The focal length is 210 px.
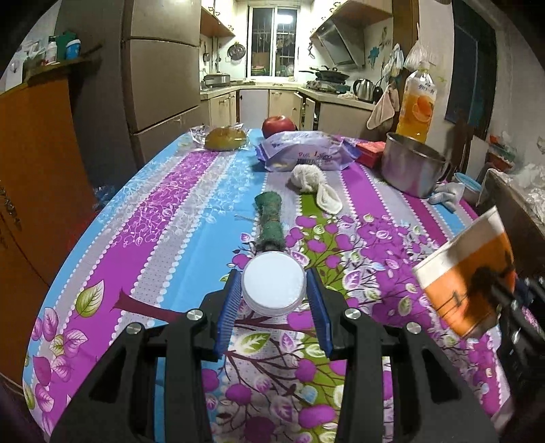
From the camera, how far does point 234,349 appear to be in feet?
0.462

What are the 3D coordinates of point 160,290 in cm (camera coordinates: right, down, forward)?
(-10.9, 6.1, 17.3)

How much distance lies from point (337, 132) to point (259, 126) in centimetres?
160.7

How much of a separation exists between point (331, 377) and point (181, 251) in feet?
0.620

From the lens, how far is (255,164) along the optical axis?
1.240ft

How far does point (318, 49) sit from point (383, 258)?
3357mm

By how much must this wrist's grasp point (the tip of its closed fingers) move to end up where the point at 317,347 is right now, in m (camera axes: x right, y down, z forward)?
(0.034, 0.061, 0.014)

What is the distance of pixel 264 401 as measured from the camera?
0.361ft

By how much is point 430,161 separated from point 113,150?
926 mm

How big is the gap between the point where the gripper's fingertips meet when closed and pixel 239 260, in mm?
85

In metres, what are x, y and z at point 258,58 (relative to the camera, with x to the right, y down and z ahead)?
(-0.251, -2.559, 2.427)

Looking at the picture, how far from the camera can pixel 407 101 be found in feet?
1.200

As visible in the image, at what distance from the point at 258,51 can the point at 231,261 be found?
11.259 feet

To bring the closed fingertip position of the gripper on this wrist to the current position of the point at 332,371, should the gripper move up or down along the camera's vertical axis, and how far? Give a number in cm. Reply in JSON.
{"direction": "down", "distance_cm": 7.5}

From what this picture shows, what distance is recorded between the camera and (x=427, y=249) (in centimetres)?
22.6

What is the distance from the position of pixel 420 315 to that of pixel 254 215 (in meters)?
0.225

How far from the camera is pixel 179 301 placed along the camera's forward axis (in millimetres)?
167

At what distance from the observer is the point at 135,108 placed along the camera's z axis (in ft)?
1.601

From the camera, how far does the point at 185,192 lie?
0.300 metres

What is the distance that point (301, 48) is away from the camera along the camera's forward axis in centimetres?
226.6

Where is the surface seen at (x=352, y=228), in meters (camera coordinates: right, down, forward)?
(0.098, 0.003, 0.251)

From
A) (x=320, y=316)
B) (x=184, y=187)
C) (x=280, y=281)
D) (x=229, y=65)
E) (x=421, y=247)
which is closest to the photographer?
(x=320, y=316)

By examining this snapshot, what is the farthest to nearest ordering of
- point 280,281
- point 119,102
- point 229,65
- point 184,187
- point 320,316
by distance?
point 229,65
point 119,102
point 184,187
point 280,281
point 320,316

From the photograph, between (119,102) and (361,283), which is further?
(119,102)

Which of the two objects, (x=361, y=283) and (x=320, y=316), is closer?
(x=320, y=316)

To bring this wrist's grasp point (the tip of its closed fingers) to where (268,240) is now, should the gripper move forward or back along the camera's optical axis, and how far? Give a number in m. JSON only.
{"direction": "forward", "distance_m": 0.082}

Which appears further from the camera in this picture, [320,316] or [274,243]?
[274,243]
